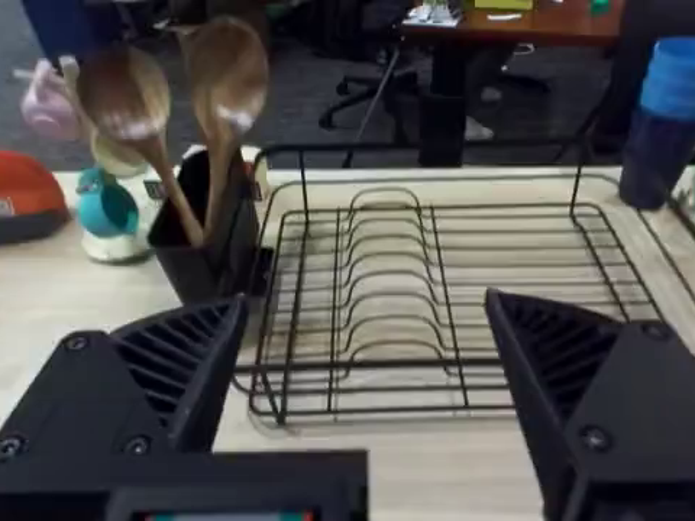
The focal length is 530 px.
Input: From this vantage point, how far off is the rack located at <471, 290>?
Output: Roughly 54.0 cm
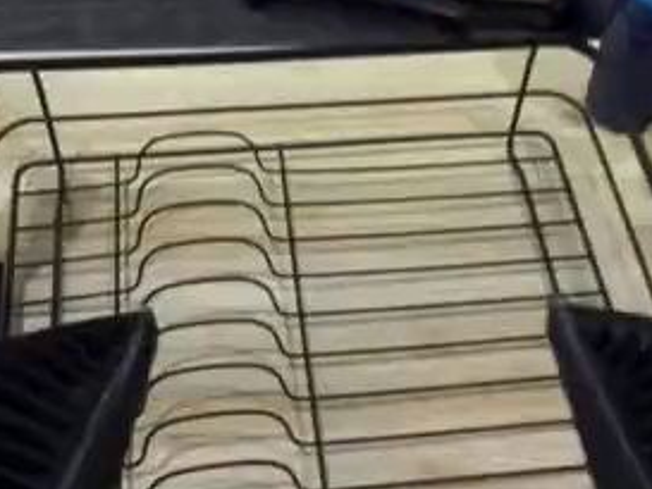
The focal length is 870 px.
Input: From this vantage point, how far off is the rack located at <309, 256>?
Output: Roughly 57.4 cm
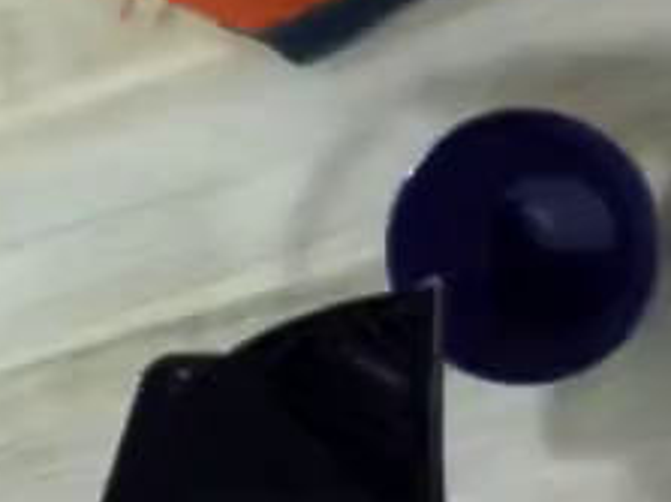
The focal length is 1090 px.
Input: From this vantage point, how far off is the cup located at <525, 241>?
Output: Roughly 34.3 cm
